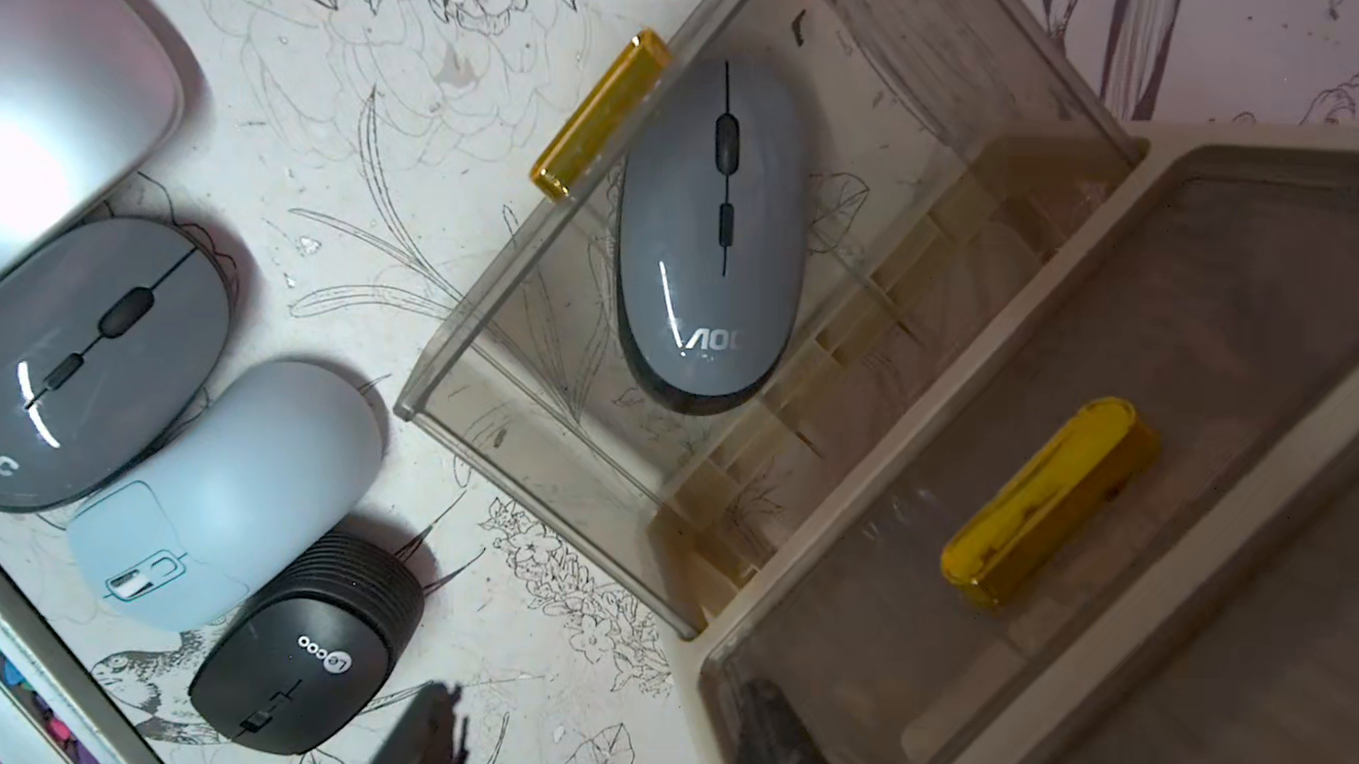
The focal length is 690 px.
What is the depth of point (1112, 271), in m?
0.175
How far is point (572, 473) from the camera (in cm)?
27.2
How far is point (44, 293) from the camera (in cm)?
20.8
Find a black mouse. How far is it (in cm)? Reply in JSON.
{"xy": [303, 660], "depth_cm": 25.1}
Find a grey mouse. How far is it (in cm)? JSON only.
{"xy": [84, 349], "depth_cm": 21.0}
